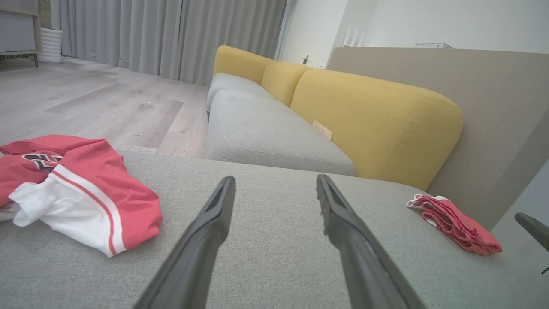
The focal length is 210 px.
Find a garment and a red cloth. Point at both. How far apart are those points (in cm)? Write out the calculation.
Garment: pixel (67, 183), depth ≈ 22.8 cm
Red cloth: pixel (462, 228), depth ≈ 39.1 cm
Offset in the image plane ≈ 60.6 cm
Depth offset = 39.1 - 22.8 = 16.3 cm
Total distance = √(offset in the image plane² + depth offset²) = √(60.6² + 16.3²) = 62.8 cm
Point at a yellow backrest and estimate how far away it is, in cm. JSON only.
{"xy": [393, 121], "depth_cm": 77.1}
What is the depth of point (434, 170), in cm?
84.8
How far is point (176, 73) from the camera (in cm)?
334.1
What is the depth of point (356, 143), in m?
0.93
